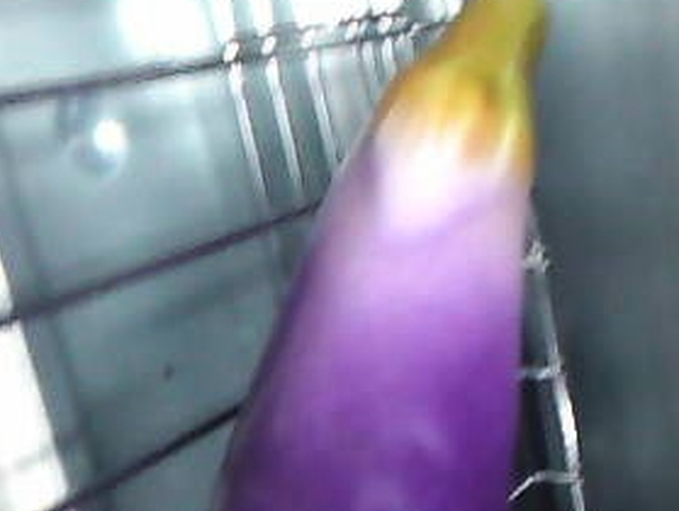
Give me the depth of the spot at pixel (492, 13). A rough figure will do. Answer: Approximately 16 centimeters
Pick the nearer of the spot at pixel (402, 176) and the spot at pixel (660, 13). Answer: The spot at pixel (402, 176)
Need depth of the eggplant at (371, 451) from the camera. A rough figure will do. Answer: Approximately 12 centimeters
I'd like to know the distance between the spot at pixel (492, 13) and the eggplant at (371, 451). A rough figure will do. Answer: Approximately 7 centimeters
Estimate the distance from the camera to the spot at pixel (400, 251). A rough figure will do. Answer: Approximately 14 centimeters
